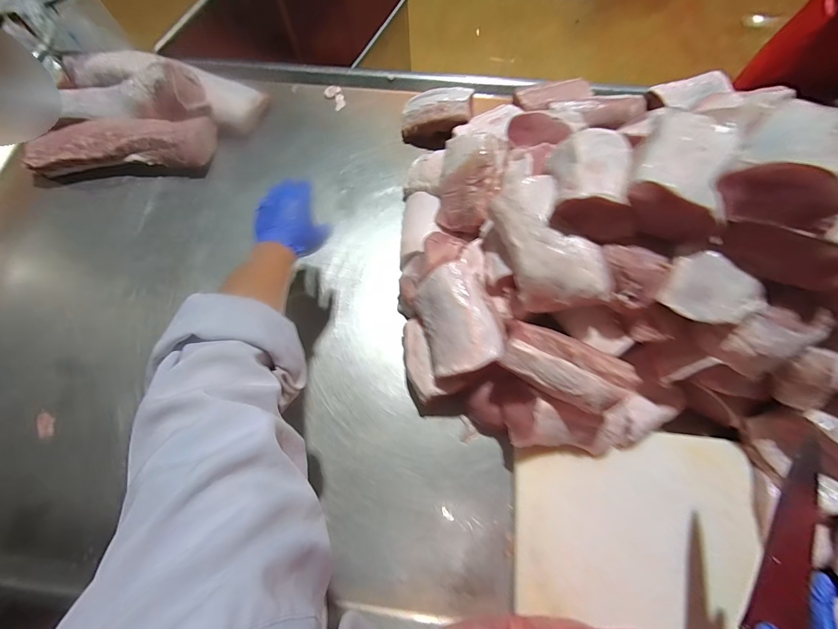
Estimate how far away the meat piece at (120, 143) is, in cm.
79.6
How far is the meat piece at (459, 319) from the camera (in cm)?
56.0
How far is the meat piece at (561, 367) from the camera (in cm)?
48.1
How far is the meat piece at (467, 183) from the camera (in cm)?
65.7
